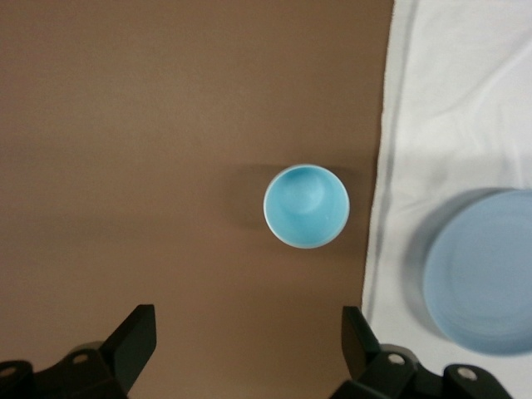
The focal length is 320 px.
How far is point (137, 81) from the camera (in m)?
0.351
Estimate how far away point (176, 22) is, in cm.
33.7
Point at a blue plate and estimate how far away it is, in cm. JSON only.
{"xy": [477, 278], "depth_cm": 37.3}
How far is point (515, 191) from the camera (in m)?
0.348
